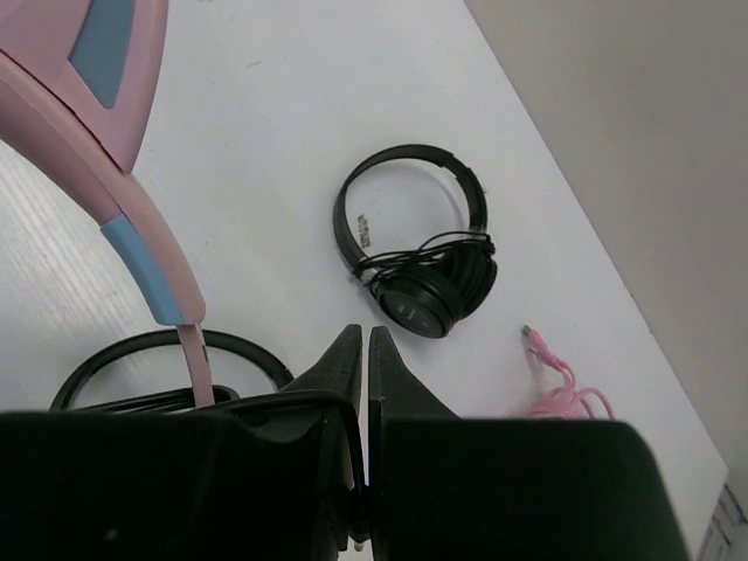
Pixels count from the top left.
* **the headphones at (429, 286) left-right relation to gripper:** Right
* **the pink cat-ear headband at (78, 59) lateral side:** Left
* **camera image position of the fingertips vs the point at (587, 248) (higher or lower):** Lower
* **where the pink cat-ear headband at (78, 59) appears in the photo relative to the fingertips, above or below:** Above
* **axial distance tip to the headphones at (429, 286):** 14.6cm
